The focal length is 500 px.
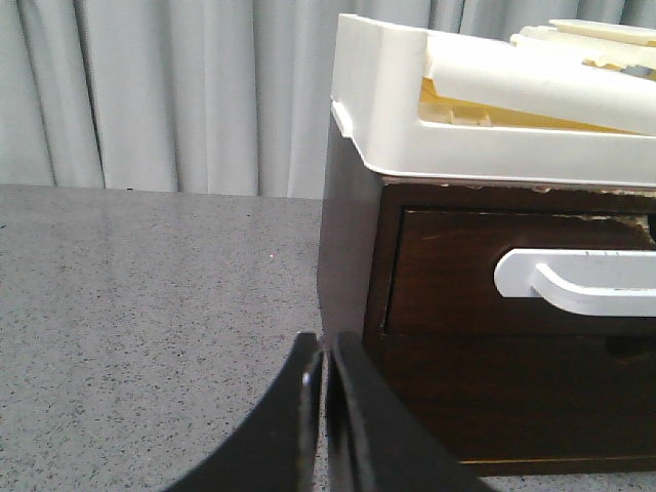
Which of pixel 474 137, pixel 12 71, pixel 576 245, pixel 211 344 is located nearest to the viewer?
pixel 474 137

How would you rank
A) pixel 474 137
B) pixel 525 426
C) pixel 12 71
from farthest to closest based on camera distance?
pixel 12 71 → pixel 525 426 → pixel 474 137

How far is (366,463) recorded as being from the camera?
0.219 feet

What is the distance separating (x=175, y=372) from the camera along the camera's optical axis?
42.5 centimetres

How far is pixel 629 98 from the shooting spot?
26.0cm

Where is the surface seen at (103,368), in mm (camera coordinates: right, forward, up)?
(-187, 422, -118)

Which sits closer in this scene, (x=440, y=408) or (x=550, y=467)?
(x=440, y=408)

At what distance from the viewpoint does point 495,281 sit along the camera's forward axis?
285 mm

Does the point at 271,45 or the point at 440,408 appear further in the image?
the point at 271,45

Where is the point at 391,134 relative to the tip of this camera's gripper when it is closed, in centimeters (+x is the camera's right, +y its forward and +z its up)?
(3.3, 14.4, 8.0)

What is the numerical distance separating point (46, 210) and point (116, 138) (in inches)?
5.33

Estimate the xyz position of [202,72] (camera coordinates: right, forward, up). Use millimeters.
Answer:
(-174, 702, 212)

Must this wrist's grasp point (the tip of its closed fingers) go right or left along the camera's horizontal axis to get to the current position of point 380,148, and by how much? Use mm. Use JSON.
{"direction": "right", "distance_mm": 28}

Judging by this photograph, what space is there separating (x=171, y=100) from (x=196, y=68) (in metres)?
0.061

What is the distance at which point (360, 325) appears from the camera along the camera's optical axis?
30.3 cm

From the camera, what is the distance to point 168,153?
0.747m

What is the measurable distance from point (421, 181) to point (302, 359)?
18.2 centimetres

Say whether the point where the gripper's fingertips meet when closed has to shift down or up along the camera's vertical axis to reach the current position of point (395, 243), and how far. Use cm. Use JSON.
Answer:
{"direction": "up", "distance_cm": 2.3}

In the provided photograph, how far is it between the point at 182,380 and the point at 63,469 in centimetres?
10.4

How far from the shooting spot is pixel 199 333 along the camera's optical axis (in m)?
0.474

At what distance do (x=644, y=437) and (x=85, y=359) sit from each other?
0.432 meters

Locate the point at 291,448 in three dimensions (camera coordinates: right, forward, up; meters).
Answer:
(-0.005, 0.069, -0.030)

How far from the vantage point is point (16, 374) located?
409 millimetres

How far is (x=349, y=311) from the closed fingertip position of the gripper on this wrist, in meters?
0.231

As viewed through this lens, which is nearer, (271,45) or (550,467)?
(550,467)

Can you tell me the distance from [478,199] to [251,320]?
298 millimetres

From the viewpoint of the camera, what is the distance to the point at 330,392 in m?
0.108
